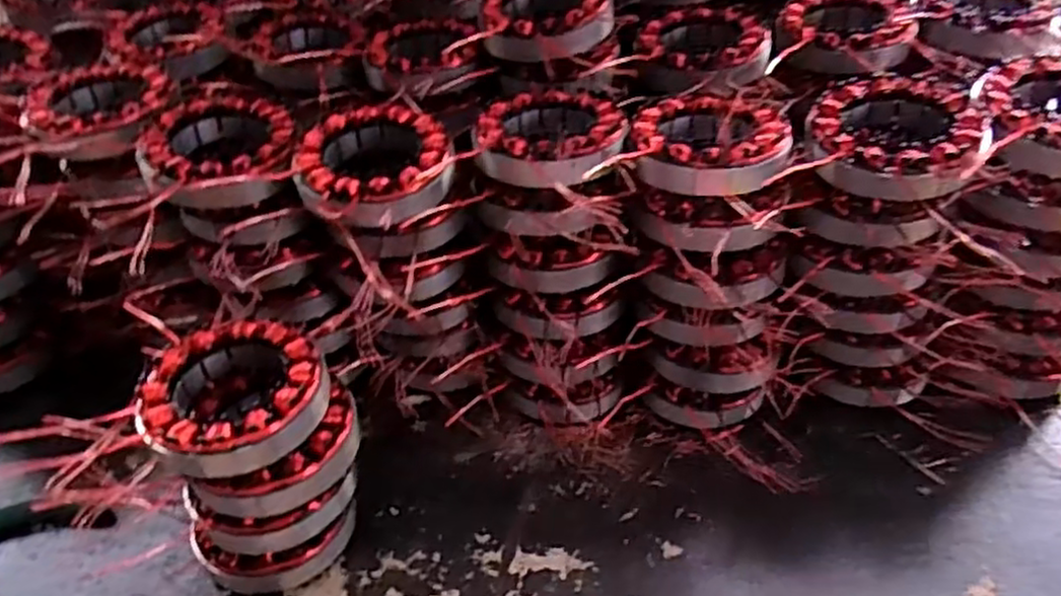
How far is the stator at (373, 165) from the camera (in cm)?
42.1
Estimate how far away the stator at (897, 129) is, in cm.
40.5
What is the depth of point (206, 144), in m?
0.412
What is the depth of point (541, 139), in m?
0.418
